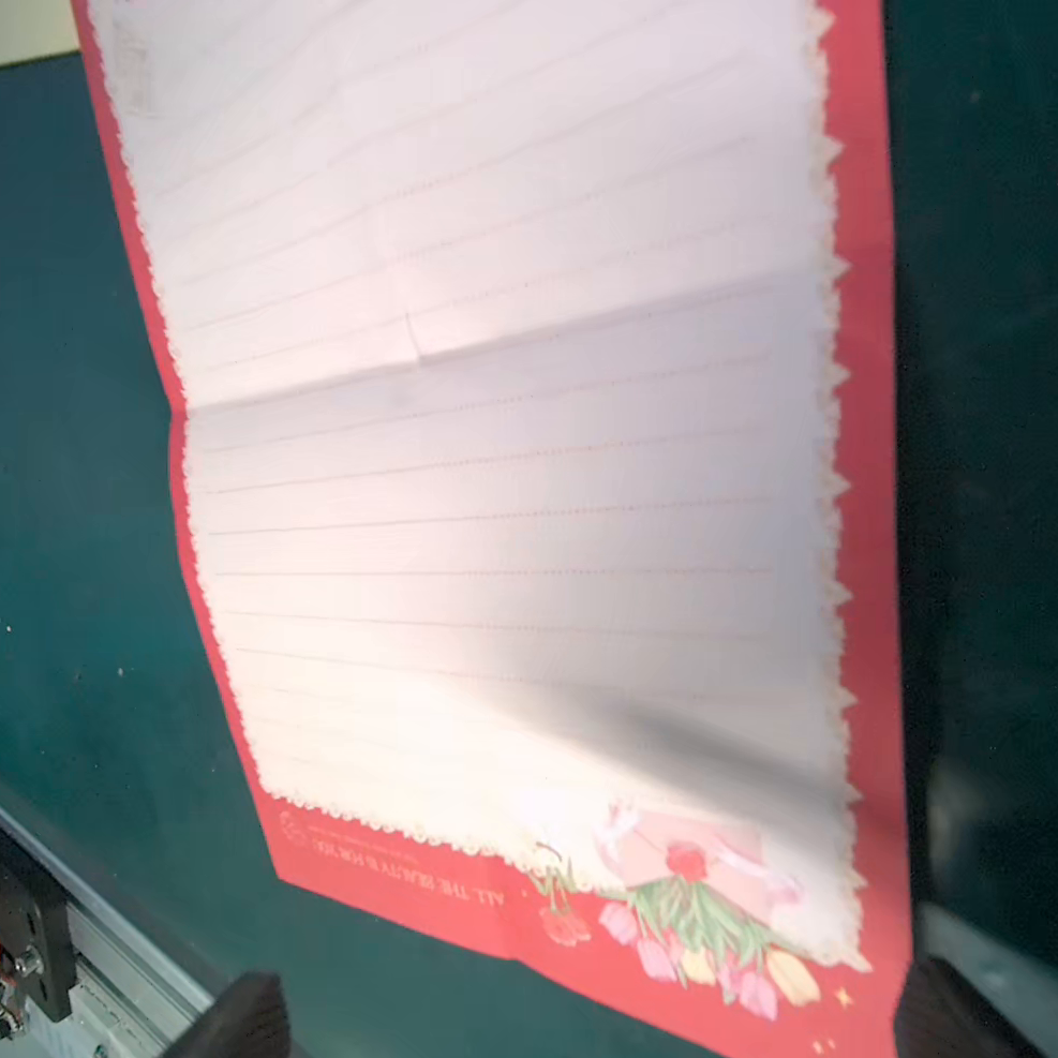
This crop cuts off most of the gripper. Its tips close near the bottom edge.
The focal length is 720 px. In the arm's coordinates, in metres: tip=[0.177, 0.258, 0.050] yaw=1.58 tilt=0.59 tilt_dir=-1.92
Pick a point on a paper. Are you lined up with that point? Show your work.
Paper: pixel (506, 238)
Spot straight below the gripper: (697, 852)
Gap right in the image ≈ -0.036 m
Gap up in the image ≈ 0.096 m
Image right, in the arm's axes = (cos(yaw), sin(yaw)) = (cos(1.58), sin(1.58)) = (-0.009, 1.000)
Image up, in the arm's axes = (-sin(yaw), cos(yaw)) = (-1.000, -0.009)
Move = gap right · image right + gap up · image up = -0.036 · (-0.009, 1.000) + 0.096 · (-1.000, -0.009) = (-0.096, -0.037) m
Goal = tip + move = (0.177, 0.258) + (-0.096, -0.037) = (0.081, 0.221) m
Length of the move = √((-0.096)² + (-0.037)²) = 0.103 m
Lined up (within 0.02 m)? 0.103 ≥ 0.02, so no
